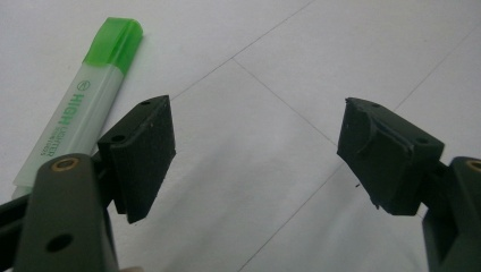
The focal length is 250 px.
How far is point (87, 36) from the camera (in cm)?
17.2
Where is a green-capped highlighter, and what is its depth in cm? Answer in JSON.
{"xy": [70, 133], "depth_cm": 12.3}
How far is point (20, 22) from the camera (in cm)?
18.1
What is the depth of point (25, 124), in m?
0.143
